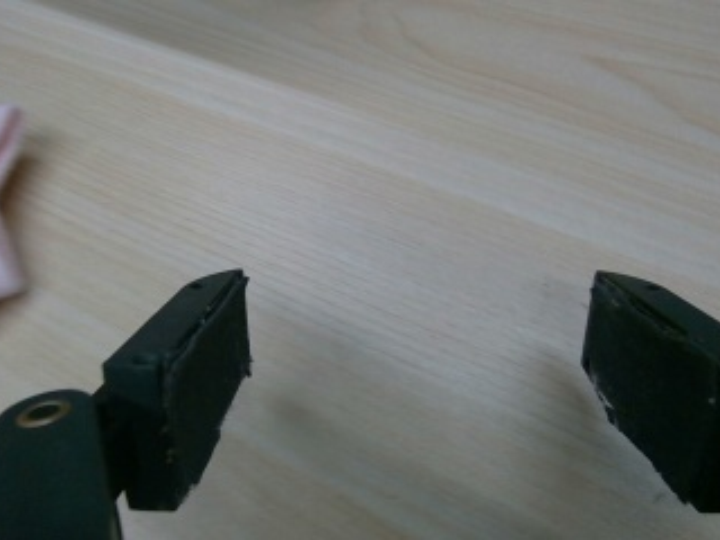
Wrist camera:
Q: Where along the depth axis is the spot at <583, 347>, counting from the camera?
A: Looks like 107 millimetres.
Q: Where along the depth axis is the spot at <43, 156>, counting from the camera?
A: Looks like 158 millimetres.
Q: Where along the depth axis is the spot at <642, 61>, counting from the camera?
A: Looks like 155 millimetres.
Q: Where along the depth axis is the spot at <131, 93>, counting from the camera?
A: Looks like 169 millimetres.
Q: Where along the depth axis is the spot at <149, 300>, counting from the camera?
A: Looks like 128 millimetres.
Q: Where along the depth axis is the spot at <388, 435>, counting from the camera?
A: Looks like 106 millimetres.
